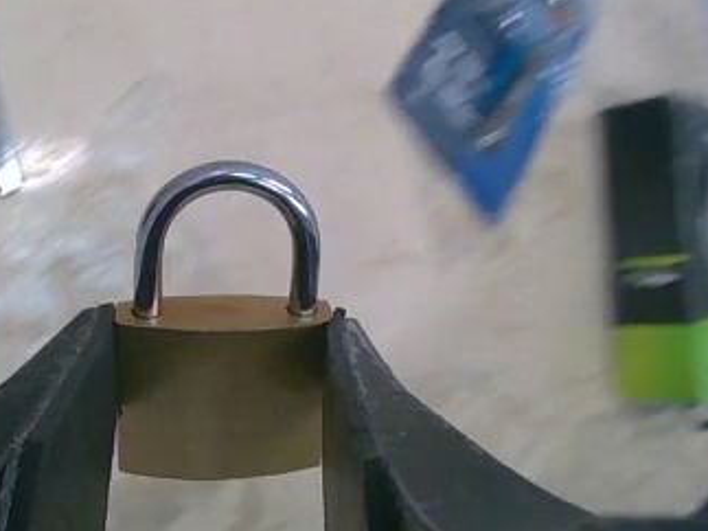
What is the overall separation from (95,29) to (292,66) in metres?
0.099

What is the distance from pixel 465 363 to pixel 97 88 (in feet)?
0.770

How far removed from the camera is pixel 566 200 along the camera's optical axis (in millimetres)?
525

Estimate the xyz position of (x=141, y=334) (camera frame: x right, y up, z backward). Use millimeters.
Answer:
(-36, -12, -143)

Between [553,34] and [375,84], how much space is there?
0.134 metres

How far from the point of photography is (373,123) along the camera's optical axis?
41.3 cm

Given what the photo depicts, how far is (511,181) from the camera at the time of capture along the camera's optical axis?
0.481m

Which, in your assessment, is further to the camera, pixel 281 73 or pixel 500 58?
pixel 500 58

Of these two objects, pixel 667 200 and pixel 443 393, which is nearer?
pixel 443 393

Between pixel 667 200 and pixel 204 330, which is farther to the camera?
pixel 667 200

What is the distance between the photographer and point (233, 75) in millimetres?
356

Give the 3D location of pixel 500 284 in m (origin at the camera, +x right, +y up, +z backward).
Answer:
(0.078, -0.009, -0.472)

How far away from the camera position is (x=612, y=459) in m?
0.533

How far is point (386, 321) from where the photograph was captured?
40.9 centimetres

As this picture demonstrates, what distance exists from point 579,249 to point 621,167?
0.200ft

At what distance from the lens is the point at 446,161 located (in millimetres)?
446

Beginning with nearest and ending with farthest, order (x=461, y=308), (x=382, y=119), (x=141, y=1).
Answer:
(x=141, y=1) < (x=382, y=119) < (x=461, y=308)

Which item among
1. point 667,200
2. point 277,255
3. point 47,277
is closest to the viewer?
point 47,277

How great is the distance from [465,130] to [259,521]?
22.7 centimetres

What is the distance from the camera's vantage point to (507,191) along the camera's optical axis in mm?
478

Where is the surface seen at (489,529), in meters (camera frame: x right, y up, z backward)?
(0.010, -0.020, -0.068)

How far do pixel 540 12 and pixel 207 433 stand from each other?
0.405 m

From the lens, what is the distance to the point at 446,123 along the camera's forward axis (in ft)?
1.469
